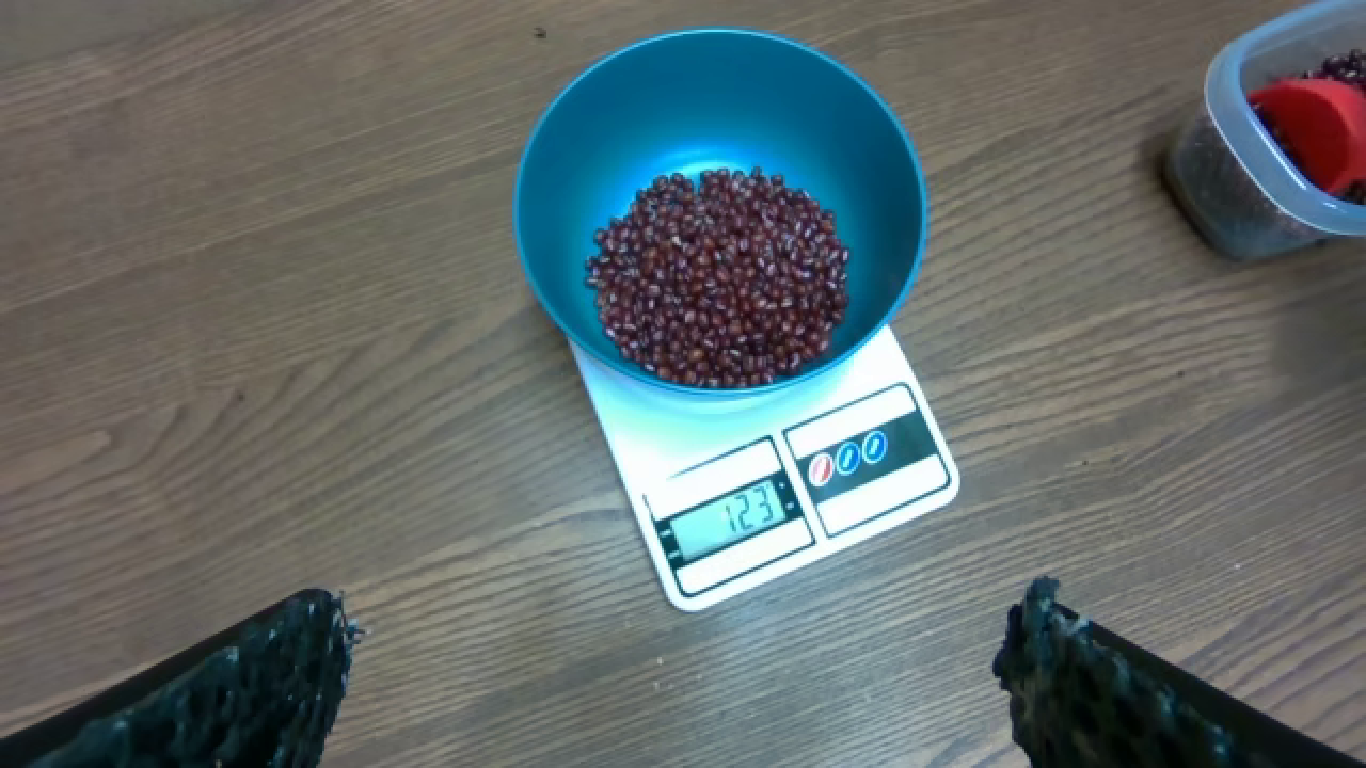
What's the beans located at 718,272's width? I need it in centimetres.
Approximately 12.3 centimetres.
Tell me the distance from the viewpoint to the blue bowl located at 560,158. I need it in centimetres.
Approximately 30.3 centimetres.
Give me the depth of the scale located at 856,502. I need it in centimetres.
Approximately 33.2 centimetres.
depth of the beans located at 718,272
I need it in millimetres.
Approximately 325 millimetres.
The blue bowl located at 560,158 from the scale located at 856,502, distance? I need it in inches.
Approximately 8.2 inches.
